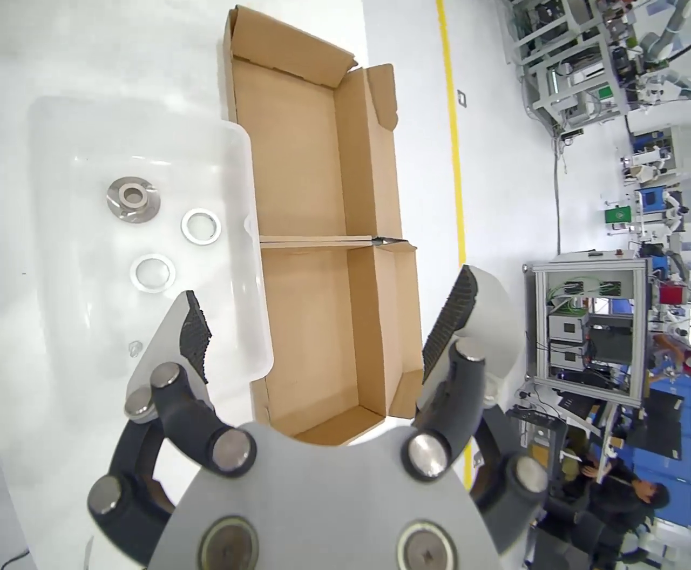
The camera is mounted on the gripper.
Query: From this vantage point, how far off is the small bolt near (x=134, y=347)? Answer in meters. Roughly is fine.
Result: Approximately 0.32 meters
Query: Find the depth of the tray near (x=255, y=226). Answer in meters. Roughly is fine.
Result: Approximately 0.31 meters
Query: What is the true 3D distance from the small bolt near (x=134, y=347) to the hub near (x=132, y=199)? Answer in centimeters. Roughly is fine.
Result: Approximately 18 centimeters
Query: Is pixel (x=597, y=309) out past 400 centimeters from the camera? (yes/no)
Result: No
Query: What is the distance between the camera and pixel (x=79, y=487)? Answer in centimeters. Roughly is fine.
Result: Approximately 28 centimeters
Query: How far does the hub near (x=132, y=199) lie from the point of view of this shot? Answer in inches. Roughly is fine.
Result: Approximately 12 inches
